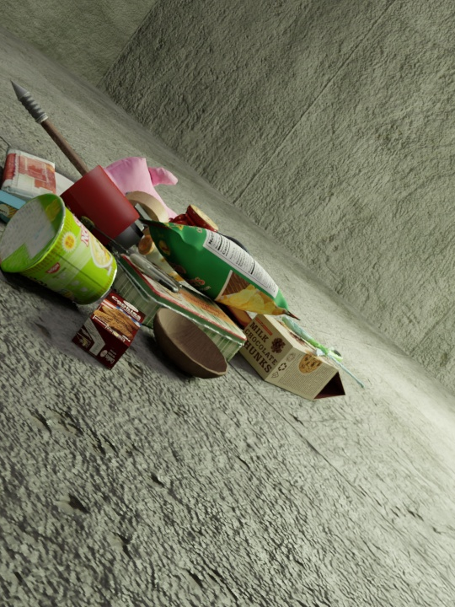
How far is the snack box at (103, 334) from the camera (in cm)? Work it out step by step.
Opposite edges: (129, 303), (91, 355)
True span across the view: about 7.2 cm
Apparent span = sqrt((129 - 91)^2 + (355 - 303)^2) = 64 px
Focal length: about 770 px
Distance = focal length * true span / apparent span = 770 * 7.2 / 64 = 86.6 cm
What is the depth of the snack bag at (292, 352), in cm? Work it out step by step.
Opposite edges: (250, 322), (344, 395)
True span across the view: about 19.5 cm
Apparent span = sqrt((344 - 250)^2 + (395 - 322)^2) = 119 px
Distance = focal length * true span / apparent span = 770 * 19.5 / 119 = 126.2 cm
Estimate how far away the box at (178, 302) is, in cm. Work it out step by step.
Opposite edges: (115, 279), (242, 346)
True span across the view: about 20.2 cm
Apparent span = sqrt((242 - 115)^2 + (346 - 279)^2) = 144 px
Distance = focal length * true span / apparent span = 770 * 20.2 / 144 = 108.0 cm
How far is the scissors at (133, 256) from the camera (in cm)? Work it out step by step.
Opposite edges: (81, 217), (180, 288)
True span across the view: about 16.5 cm
Apparent span = sqrt((180 - 81)^2 + (288 - 217)^2) = 122 px
Distance = focal length * true span / apparent span = 770 * 16.5 / 122 = 104.1 cm
